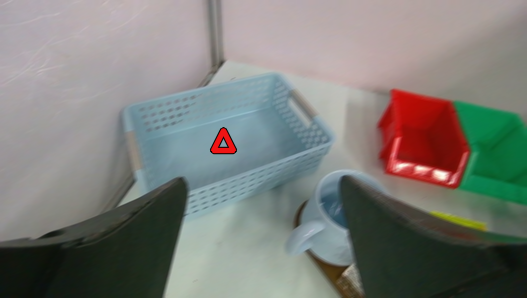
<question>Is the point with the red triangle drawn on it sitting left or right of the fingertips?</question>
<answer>Left</answer>
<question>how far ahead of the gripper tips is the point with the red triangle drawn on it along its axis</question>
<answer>26.7 centimetres</answer>
